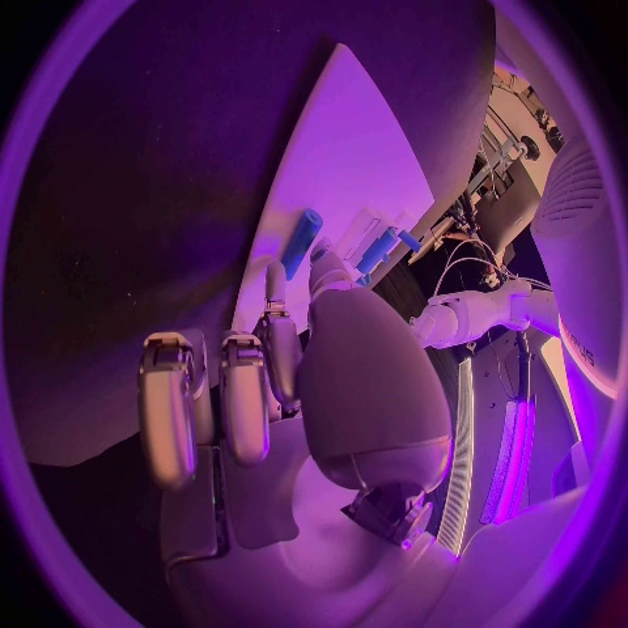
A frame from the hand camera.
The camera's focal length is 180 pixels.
Roughly how far is the spot at pixel x=292, y=166 from the board @ x=343, y=151 in the actual scene? (in centimeters) 3.5
How much is the distance from the spot at pixel x=224, y=278 to the spot at pixel x=319, y=173? (in centimeters) 8.8
What's the distance from my viewpoint to the spot at pixel x=292, y=166? (in centimeters) 7.8
